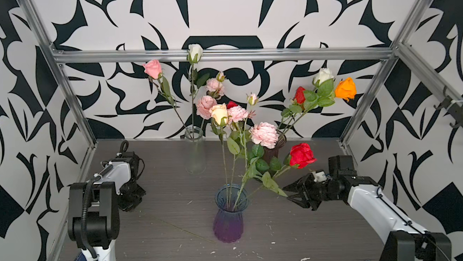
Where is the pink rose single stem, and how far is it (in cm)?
(163, 85), 89.1 cm
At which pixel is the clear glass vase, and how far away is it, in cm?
(194, 147), 104.7 cm
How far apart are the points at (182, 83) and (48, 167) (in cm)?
58.9
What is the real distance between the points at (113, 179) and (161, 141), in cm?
59.6
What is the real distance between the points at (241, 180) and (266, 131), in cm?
16.6
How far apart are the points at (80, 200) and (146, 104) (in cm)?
66.7
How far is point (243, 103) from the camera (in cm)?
114.3
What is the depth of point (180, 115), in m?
0.959
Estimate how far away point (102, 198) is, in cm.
57.0
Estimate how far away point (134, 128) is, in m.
1.245
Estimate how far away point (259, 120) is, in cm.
120.9
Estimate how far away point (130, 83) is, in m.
1.051
